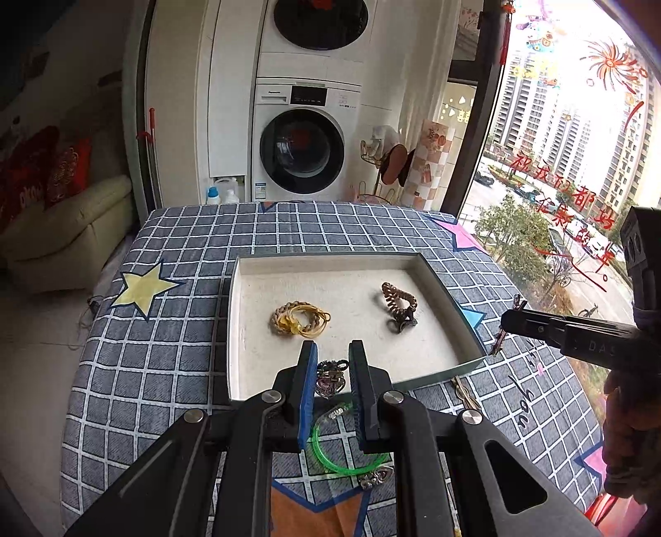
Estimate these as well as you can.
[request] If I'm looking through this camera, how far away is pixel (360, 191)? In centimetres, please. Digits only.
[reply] 159.2
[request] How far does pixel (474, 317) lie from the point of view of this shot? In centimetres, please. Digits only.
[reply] 36.2
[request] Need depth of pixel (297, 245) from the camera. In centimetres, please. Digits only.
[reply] 43.5
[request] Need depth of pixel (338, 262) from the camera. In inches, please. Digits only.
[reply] 15.1
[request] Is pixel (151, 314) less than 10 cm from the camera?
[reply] no
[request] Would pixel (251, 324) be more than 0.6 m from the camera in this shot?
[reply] no
